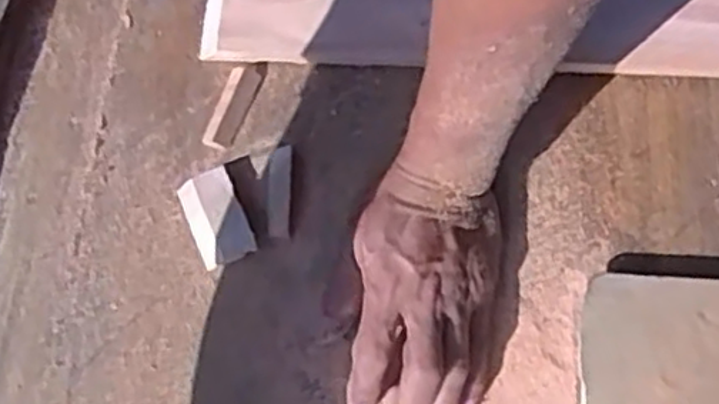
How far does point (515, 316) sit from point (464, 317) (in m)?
0.049

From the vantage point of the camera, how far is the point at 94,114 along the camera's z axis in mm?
583

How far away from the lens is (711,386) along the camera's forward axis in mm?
501

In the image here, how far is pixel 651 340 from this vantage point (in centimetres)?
51.0

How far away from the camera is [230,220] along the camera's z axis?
54.4 centimetres

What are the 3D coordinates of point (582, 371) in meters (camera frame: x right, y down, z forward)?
(0.129, 0.097, 0.509)

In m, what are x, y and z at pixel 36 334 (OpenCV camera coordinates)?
(-0.194, 0.079, 0.536)

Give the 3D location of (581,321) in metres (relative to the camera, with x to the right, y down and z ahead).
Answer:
(0.134, 0.072, 0.532)

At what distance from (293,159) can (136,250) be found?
113 mm

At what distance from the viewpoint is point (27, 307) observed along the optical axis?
0.541 metres

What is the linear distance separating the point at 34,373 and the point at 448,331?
0.246 metres

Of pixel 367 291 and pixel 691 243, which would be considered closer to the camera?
pixel 367 291

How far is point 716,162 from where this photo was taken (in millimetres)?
571

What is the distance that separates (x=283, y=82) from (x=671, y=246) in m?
0.273

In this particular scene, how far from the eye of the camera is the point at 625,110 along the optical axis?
23.00 inches

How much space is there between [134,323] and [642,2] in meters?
0.393

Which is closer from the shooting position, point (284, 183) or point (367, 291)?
point (367, 291)

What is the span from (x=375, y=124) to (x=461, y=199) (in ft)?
0.319

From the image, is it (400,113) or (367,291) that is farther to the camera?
(400,113)

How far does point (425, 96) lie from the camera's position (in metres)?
0.474

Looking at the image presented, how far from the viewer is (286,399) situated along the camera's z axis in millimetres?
521
